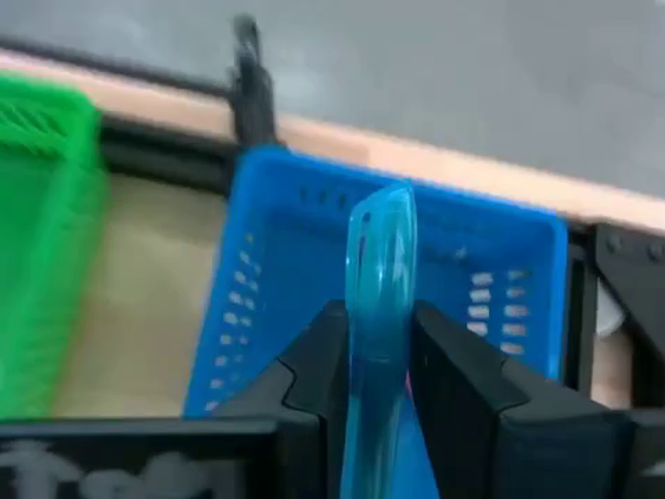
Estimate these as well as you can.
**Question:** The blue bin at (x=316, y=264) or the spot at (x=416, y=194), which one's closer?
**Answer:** spot at (x=416, y=194)

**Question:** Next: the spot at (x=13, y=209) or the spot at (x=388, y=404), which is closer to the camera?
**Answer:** spot at (x=388, y=404)

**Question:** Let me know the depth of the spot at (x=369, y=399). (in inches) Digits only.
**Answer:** 3.8

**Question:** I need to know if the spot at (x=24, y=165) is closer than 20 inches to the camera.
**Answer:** Yes

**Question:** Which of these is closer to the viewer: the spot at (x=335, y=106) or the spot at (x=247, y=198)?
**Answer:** spot at (x=247, y=198)

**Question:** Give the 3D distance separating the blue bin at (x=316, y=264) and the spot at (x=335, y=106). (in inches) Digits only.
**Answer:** 38.4

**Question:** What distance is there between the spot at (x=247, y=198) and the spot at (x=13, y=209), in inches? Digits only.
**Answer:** 4.4

